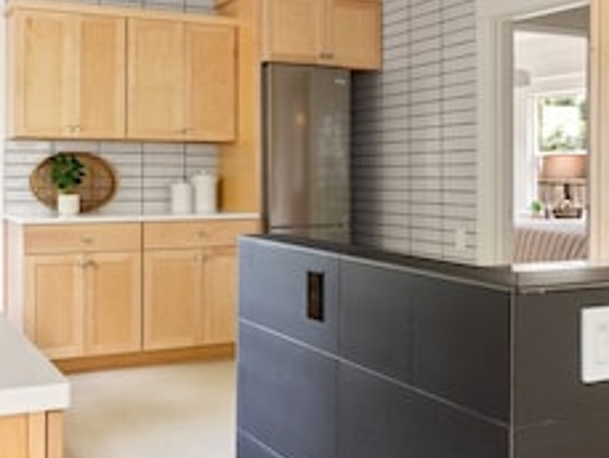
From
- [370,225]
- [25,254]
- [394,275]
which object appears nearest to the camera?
[394,275]

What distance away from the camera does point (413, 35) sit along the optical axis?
15.7 ft

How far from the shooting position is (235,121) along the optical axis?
15.8ft

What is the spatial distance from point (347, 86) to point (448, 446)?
12.5 feet

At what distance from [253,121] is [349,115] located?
681mm

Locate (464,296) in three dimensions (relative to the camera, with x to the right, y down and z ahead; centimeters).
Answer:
(25, 11, 132)

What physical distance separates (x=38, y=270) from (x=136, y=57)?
1.37m

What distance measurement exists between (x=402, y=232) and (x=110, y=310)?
1868 mm

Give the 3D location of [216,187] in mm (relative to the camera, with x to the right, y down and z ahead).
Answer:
(-603, -282, 5082)

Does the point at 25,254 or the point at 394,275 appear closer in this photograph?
the point at 394,275

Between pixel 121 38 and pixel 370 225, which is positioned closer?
pixel 121 38

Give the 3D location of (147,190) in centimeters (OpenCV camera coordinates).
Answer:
(-103, -26, 489)

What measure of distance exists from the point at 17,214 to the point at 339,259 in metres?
3.36

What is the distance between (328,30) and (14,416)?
421cm

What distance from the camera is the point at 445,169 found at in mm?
4588

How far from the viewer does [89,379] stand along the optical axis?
4.13 m

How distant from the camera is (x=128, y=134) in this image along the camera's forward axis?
4.48 m

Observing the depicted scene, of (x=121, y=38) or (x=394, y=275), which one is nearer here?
(x=394, y=275)

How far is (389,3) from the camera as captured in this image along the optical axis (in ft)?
16.3

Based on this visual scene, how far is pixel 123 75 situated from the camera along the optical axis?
4415mm

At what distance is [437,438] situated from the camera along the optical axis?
1.40 m

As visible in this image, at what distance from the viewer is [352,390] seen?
5.32ft

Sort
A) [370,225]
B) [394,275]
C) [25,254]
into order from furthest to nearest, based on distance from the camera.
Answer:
[370,225], [25,254], [394,275]
